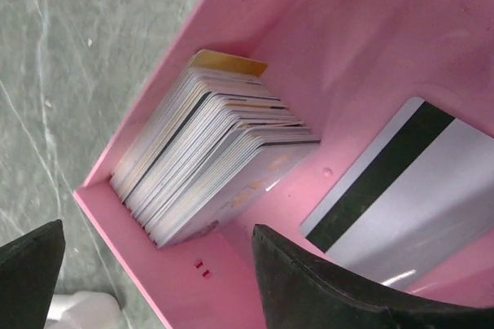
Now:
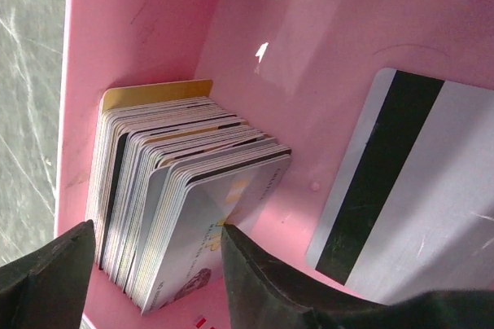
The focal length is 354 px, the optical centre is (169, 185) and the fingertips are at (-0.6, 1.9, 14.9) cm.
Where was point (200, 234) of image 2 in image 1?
[236, 190]
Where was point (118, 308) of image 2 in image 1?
[136, 238]
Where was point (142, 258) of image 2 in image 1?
[178, 200]
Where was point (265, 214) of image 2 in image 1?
[278, 186]
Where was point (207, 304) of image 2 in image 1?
[206, 251]
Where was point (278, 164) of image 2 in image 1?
[308, 149]
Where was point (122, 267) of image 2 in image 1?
[150, 206]
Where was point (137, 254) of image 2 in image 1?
[175, 196]
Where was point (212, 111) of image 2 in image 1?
[263, 91]
